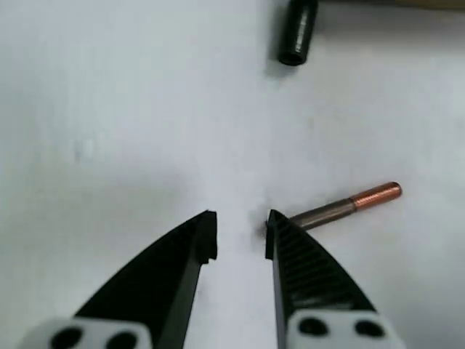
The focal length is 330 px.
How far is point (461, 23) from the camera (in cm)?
19.5
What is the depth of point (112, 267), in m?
0.186
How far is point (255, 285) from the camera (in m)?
0.181
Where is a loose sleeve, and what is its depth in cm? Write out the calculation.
Pixel: (298, 33)
Edges: (282, 28), (311, 35)
Apparent size = √((311 − 282)² + (35 − 28)²) = 30 px
Real size ≈ 1.7 cm
Depth = focal length × real size / apparent size = 330 × 1.7 / 30 = 18.7 cm
